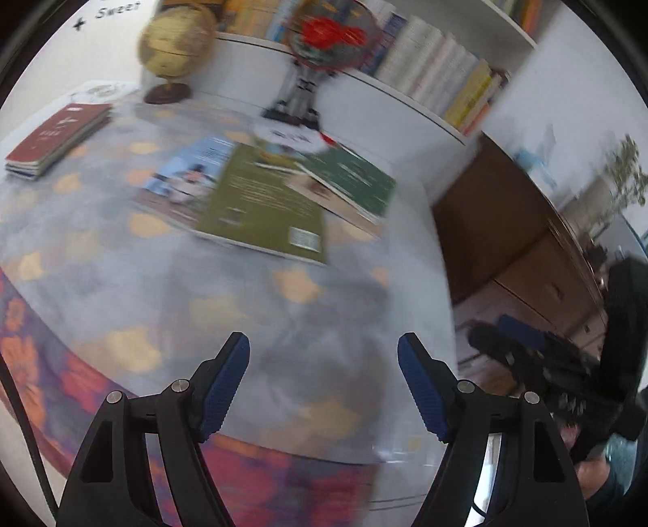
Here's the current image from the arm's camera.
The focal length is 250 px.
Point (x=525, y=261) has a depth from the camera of 0.307 m.
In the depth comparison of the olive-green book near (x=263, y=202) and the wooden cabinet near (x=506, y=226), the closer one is the olive-green book.
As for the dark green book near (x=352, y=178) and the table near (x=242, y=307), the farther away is the dark green book.
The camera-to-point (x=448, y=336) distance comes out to 0.325 m.
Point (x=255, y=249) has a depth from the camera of 0.268 m.
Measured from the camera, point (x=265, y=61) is 0.429 m away.
